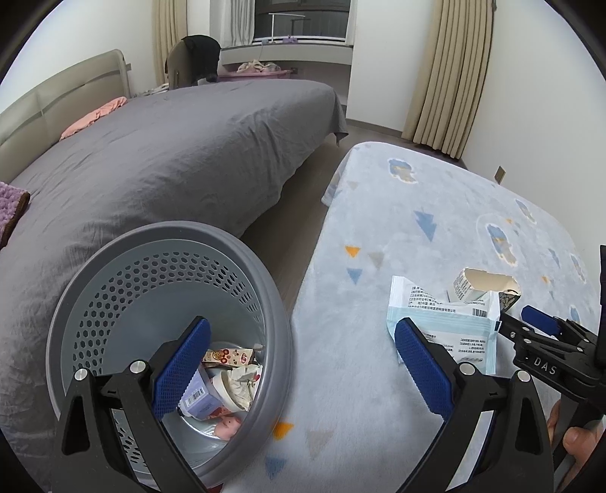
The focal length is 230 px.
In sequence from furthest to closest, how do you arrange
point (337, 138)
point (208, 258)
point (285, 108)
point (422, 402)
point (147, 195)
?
1. point (337, 138)
2. point (285, 108)
3. point (147, 195)
4. point (208, 258)
5. point (422, 402)

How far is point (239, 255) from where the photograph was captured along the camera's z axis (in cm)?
19.4

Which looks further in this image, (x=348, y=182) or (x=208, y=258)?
(x=348, y=182)

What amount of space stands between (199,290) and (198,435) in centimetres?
25.6

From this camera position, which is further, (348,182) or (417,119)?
(417,119)

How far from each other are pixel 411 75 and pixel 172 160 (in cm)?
187.3

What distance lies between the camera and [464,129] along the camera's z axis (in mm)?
1286

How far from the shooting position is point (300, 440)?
4.65 inches

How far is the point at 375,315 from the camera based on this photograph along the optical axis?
185 millimetres

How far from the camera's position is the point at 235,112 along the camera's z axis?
1.621 ft

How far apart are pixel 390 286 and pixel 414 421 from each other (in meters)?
0.123

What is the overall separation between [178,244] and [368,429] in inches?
10.01

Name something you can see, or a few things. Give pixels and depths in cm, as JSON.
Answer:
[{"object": "grey perforated plastic bin", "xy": [166, 303], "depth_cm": 28.4}]

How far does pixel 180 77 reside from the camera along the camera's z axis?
127.9cm

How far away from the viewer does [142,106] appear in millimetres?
808

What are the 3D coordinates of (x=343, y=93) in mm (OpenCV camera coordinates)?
(415, -1655, 1973)

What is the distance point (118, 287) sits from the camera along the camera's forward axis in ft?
0.735

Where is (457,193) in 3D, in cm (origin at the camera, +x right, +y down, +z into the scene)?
(26.9, -10.5, 33.4)
